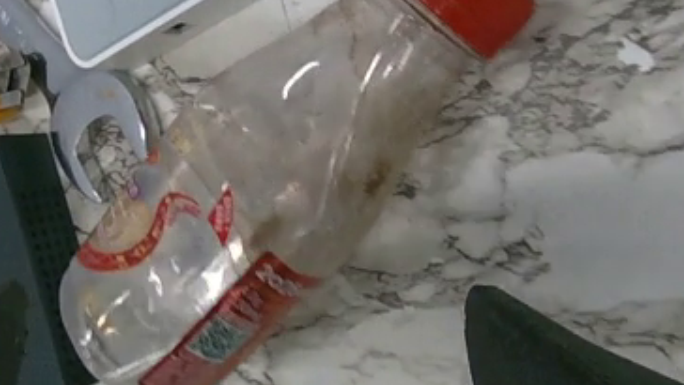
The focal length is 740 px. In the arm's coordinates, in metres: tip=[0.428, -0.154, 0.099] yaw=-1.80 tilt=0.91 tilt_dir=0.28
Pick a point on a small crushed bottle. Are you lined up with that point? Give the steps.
Small crushed bottle: pixel (262, 188)
Spot straight below the gripper: (346, 266)
Gap right in the image ≈ -0.017 m
Gap up in the image ≈ 0.020 m
Image right, in the arm's axes = (cos(yaw), sin(yaw)) = (cos(-1.80), sin(-1.80)) = (-0.227, -0.974)
Image up, in the arm's axes = (-sin(yaw), cos(yaw)) = (0.974, -0.227)
Move = gap right × image right + gap up × image up = -0.017 × (-0.227, -0.974) + 0.020 × (0.974, -0.227) = (0.023, 0.012) m
New position = tip + move = (0.428, -0.154) + (0.023, 0.012) = (0.451, -0.142) m
Length of the move = √(0.023² + 0.012²) = 0.026 m
Lined up (within 0.02 m)? 0.026 ≥ 0.02, so no
